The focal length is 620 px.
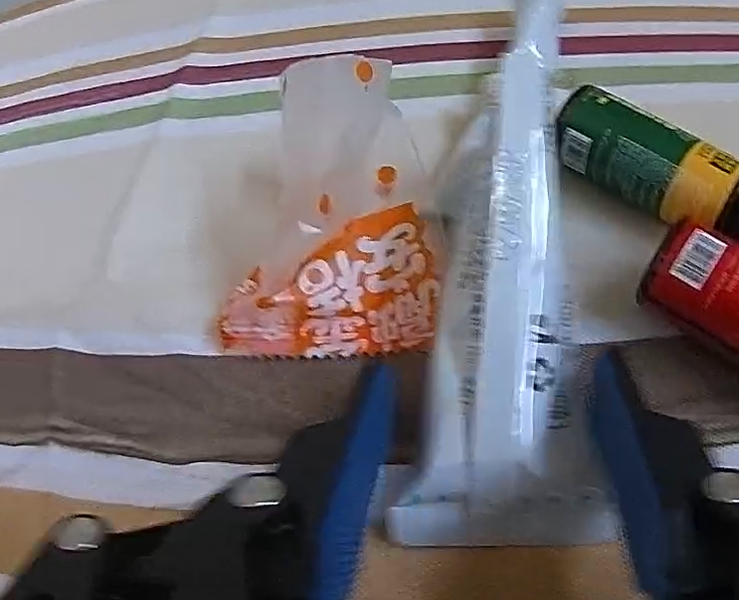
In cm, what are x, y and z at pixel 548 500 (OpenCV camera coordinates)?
(3.1, 3.7, 10.5)

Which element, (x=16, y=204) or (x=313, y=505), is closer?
(x=313, y=505)

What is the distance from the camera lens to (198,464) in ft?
0.438

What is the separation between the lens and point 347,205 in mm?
138

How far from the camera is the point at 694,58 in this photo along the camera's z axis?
7.09 inches

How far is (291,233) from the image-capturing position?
134 mm

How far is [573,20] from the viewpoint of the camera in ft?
0.663

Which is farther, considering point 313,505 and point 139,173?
point 139,173

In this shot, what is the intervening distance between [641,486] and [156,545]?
71mm

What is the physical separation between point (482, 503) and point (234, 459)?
0.184ft

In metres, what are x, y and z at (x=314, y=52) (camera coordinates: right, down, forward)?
(-0.023, -0.090, 0.215)

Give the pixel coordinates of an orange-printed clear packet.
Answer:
(333, 269)

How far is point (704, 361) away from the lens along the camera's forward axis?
0.123 meters

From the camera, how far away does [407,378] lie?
13.5 centimetres

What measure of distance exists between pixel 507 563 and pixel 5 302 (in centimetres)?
16.2

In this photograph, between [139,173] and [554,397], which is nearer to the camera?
[554,397]

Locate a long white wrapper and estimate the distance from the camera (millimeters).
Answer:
(507, 308), 109 millimeters

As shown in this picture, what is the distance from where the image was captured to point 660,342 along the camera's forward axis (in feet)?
0.420

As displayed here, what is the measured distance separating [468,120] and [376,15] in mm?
76

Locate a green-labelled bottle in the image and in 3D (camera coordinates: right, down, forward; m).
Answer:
(670,169), at (0.071, -0.030, 0.132)
